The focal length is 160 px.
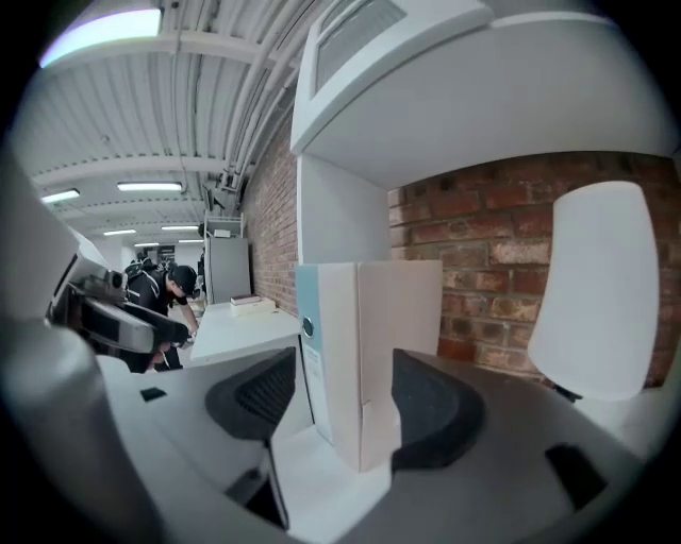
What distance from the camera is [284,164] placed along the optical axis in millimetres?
1075

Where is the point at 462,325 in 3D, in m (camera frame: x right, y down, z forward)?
(0.283, 0.132, 0.324)

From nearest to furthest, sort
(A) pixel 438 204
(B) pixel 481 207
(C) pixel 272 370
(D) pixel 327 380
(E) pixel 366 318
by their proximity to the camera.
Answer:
(C) pixel 272 370, (E) pixel 366 318, (D) pixel 327 380, (B) pixel 481 207, (A) pixel 438 204

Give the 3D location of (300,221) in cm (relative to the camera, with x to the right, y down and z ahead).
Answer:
(-6.6, -7.4, 22.9)

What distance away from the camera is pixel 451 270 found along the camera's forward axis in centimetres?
34.1

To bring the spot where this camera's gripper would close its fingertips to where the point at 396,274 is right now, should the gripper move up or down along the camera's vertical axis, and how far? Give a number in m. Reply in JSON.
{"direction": "up", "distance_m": 0.050}

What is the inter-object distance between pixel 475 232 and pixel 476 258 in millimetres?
59

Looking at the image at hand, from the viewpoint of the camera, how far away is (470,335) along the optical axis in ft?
1.007

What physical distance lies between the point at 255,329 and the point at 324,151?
915 millimetres

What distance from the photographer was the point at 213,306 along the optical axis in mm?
1293

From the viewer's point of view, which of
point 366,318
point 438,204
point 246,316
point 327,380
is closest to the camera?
point 366,318

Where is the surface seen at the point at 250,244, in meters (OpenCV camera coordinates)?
(-1.345, -0.375, 2.080)

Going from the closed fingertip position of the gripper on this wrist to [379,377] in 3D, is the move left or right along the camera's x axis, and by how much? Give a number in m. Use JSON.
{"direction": "right", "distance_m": 0.045}

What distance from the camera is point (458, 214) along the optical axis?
317 millimetres

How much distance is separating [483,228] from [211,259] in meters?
2.362

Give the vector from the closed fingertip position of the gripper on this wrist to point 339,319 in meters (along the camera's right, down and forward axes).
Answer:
(0.002, -0.005, 0.047)

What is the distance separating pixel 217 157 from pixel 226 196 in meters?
0.773

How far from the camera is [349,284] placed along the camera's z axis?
0.139 metres

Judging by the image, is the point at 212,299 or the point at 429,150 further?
the point at 212,299

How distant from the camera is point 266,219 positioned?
1437 millimetres

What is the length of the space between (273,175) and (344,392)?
1.633 m

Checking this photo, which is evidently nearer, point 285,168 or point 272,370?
point 272,370

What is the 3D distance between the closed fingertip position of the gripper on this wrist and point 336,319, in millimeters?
50

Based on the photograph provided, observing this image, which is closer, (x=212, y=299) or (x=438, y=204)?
(x=438, y=204)

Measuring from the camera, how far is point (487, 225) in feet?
0.887

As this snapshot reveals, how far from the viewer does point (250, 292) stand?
195.8 cm

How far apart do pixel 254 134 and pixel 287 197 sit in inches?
44.80
